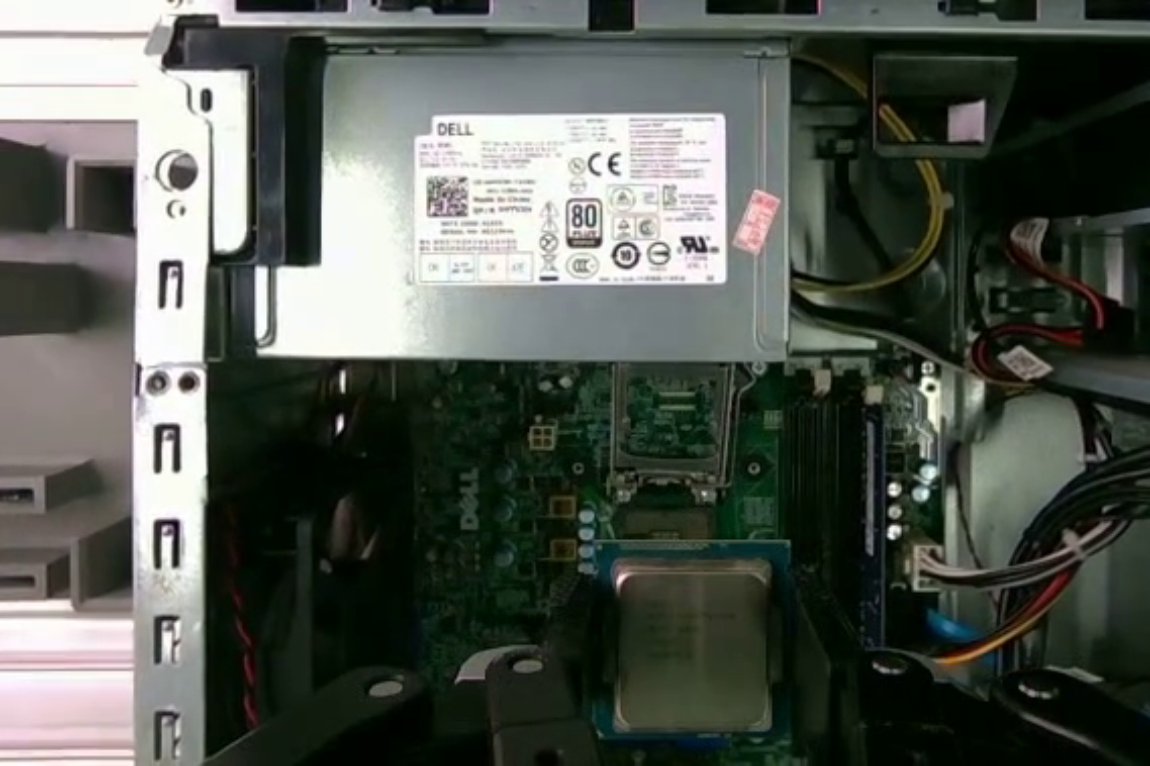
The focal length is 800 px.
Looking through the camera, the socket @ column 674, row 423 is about 13.4 inches away.
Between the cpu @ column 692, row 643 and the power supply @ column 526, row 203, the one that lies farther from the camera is the power supply.
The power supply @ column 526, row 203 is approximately 4.3 inches in width.
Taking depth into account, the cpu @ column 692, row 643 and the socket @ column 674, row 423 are 7.6 inches apart.
